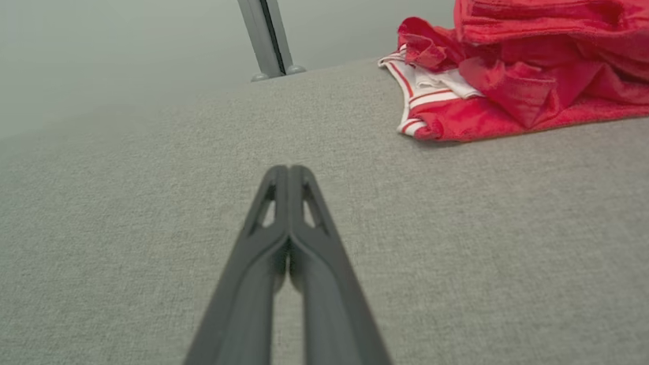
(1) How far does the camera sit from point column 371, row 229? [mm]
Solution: approx. 230 mm
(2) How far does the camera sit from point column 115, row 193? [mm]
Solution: approx. 301 mm
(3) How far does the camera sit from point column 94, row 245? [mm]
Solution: approx. 261 mm
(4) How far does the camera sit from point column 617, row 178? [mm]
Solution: approx. 230 mm
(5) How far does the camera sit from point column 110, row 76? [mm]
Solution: approx. 722 mm
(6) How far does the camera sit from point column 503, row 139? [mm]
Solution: approx. 268 mm
